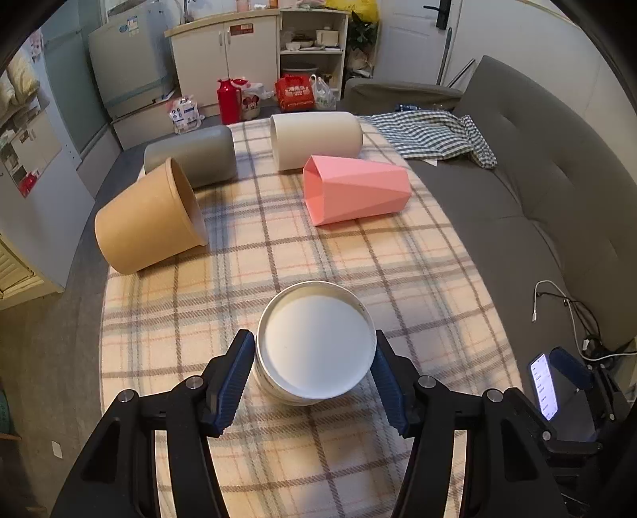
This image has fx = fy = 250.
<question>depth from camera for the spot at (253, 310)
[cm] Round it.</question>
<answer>19 cm.</answer>
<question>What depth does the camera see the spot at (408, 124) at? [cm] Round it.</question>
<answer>About 72 cm from the camera.</answer>
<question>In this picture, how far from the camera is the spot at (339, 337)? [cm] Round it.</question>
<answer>Depth: 10 cm.</answer>
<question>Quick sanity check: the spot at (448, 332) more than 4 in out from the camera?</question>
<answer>yes</answer>
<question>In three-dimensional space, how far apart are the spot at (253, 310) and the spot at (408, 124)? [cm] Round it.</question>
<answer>Straight line: 88 cm.</answer>
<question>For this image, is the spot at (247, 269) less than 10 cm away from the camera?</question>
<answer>no</answer>
